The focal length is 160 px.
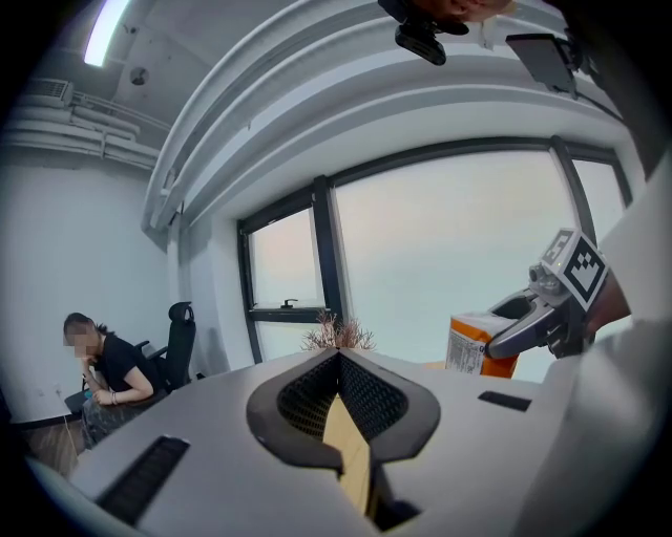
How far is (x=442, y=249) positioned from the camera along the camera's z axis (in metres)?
0.749

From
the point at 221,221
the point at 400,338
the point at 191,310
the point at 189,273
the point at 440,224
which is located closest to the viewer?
the point at 440,224

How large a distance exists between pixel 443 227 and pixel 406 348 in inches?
28.47

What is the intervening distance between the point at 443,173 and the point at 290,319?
1384mm

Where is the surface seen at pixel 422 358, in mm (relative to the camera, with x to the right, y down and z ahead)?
(509, 523, 797)

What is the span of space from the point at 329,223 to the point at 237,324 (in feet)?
3.785

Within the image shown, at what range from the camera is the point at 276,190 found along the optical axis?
1.003 metres

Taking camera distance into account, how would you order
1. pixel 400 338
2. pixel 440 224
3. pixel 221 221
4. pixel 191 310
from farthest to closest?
pixel 221 221, pixel 191 310, pixel 400 338, pixel 440 224

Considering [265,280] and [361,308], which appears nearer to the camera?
[361,308]

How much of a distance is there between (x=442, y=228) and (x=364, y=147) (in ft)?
1.959

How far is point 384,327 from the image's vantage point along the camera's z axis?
0.895 meters

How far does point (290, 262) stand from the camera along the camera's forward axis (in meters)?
1.147

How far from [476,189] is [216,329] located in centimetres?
208.7

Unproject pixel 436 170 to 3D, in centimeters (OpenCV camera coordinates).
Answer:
(57.0, -56.8, 72.9)

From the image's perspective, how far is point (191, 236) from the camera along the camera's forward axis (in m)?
1.378

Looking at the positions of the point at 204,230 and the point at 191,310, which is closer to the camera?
the point at 191,310

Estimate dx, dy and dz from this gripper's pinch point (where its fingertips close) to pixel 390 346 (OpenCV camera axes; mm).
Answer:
(319, 415, 771)

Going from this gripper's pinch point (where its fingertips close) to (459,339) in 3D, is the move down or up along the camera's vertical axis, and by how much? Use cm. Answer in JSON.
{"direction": "down", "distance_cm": 4.1}

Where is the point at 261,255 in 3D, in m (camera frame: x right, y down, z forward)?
(-0.635, -0.123, 1.282)

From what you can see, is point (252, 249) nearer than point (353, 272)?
No

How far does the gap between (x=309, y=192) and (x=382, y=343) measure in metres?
1.091

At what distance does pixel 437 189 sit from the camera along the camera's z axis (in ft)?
2.421

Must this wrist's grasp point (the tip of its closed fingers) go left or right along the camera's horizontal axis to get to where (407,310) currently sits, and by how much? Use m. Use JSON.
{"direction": "right", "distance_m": 0.398}

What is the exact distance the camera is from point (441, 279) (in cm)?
75.7

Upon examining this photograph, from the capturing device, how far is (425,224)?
0.780 meters

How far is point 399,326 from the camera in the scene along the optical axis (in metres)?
0.859

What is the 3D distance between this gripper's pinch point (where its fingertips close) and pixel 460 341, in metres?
0.173
